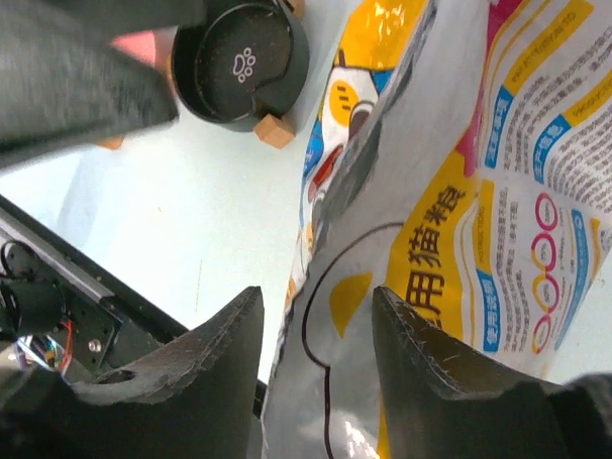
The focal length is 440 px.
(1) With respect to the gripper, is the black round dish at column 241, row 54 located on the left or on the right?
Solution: Left
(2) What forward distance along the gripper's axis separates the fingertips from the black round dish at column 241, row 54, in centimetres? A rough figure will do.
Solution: 33cm
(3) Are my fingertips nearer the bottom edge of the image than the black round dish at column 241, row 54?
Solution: Yes
